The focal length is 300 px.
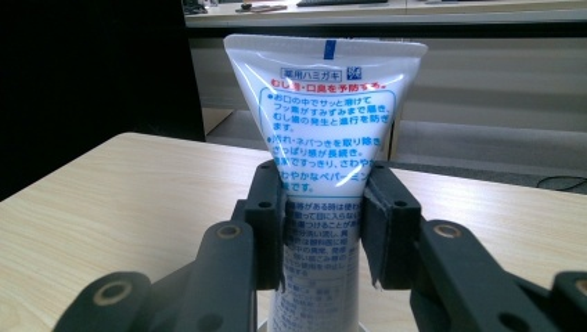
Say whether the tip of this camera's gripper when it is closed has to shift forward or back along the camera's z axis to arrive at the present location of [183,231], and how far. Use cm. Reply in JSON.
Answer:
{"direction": "forward", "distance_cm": 26.0}

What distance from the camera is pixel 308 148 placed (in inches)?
3.41

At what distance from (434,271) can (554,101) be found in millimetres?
1600

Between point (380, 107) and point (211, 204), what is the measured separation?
361 millimetres

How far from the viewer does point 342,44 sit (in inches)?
3.18

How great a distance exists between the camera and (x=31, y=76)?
0.825m

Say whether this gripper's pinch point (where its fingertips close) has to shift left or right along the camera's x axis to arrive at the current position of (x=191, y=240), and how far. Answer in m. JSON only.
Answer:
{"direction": "left", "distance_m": 0.130}

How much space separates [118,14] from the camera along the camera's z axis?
980 mm

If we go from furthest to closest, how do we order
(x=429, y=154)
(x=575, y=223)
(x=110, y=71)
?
1. (x=429, y=154)
2. (x=110, y=71)
3. (x=575, y=223)

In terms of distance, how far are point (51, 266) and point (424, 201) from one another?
449 mm

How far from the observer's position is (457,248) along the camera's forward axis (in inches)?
2.48

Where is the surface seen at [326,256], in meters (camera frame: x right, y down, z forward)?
(0.010, 0.027, 0.090)

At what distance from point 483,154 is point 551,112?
30.1cm

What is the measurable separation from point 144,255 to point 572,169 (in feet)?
5.776

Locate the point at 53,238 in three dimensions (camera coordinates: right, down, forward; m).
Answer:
(-0.303, 0.092, 0.377)

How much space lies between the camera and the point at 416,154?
152.2 cm

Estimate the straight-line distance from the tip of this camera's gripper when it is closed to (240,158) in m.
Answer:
0.404

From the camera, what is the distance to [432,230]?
70 mm

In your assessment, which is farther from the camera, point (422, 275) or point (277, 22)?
point (277, 22)

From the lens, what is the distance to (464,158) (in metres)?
1.471

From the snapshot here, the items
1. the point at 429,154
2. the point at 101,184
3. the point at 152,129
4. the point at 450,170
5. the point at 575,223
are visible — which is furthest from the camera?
the point at 429,154

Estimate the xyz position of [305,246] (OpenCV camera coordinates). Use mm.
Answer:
(4, 24, 90)

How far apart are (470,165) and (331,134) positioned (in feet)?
5.246

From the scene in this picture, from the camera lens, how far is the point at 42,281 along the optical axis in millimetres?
323

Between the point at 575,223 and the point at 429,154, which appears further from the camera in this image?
the point at 429,154

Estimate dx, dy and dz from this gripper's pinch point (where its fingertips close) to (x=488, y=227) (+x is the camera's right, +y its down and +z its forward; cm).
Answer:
(21.2, 6.4, 22.6)

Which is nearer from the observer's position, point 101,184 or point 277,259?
point 277,259
